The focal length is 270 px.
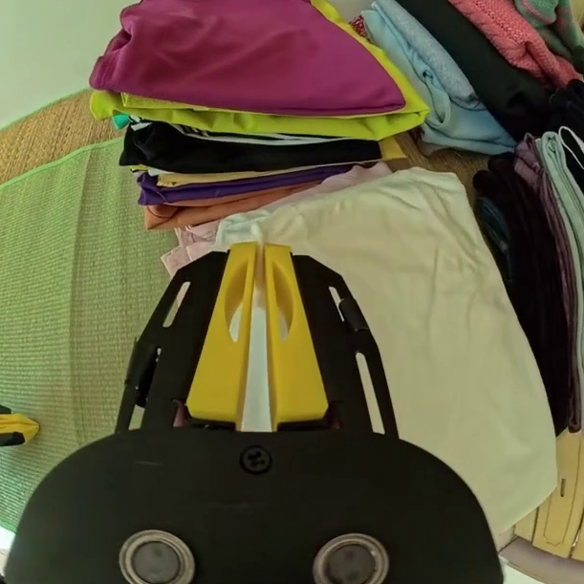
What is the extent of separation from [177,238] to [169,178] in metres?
0.101

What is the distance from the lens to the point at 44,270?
32.6 centimetres

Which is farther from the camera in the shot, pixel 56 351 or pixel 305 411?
pixel 56 351

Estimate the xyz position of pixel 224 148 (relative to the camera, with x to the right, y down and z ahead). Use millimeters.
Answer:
(-71, -151, 250)

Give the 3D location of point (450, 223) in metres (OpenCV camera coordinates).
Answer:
(0.181, -0.071, 0.269)

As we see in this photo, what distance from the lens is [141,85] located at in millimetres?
134

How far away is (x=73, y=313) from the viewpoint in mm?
313

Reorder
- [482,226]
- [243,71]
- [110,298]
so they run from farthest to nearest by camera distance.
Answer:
[482,226], [110,298], [243,71]

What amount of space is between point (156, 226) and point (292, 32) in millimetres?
302

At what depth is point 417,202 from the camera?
27.0cm

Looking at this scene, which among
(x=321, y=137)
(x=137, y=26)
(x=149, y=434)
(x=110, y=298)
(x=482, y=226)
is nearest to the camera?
(x=149, y=434)

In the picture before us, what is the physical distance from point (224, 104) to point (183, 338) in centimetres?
19.3

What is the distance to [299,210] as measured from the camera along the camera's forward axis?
25.4 centimetres

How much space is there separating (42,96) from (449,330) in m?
1.023

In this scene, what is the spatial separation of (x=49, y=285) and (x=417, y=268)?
51.7cm

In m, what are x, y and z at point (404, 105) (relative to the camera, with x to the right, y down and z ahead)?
(0.116, -0.173, 0.207)

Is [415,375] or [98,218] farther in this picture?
[98,218]

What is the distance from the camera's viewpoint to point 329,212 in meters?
0.256

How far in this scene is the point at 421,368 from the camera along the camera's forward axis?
0.724 ft

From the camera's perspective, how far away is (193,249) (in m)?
0.322

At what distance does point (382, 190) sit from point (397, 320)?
0.142 metres

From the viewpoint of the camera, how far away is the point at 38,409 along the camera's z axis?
267mm

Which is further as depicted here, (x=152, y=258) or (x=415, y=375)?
(x=152, y=258)
